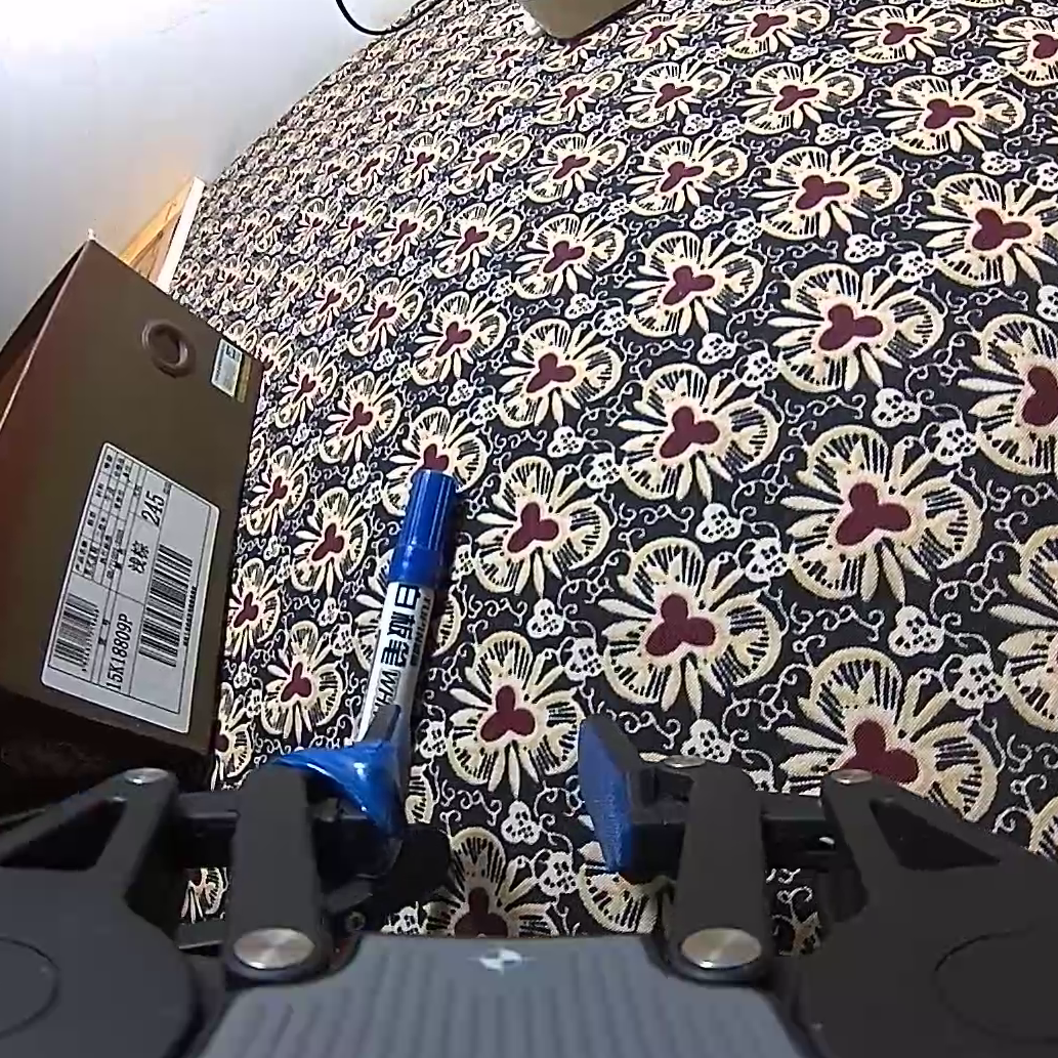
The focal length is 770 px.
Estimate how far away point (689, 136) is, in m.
0.23
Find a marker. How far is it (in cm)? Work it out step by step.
Position in the image: (421, 545)
Edge pixels: (388, 704), (437, 471)
Span in the image = √((437 - 388)² + (704 - 471)²) = 238 px
Physical span ≈ 6.9 cm
Depth = focal length · physical span / span in the image = 770 · 6.9 / 238 = 22.3 cm
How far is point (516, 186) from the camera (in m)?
0.28
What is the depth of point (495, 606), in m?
0.20
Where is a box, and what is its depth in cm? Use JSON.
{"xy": [45, 638], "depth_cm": 21.9}
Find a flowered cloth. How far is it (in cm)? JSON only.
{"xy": [853, 337], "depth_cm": 16.5}
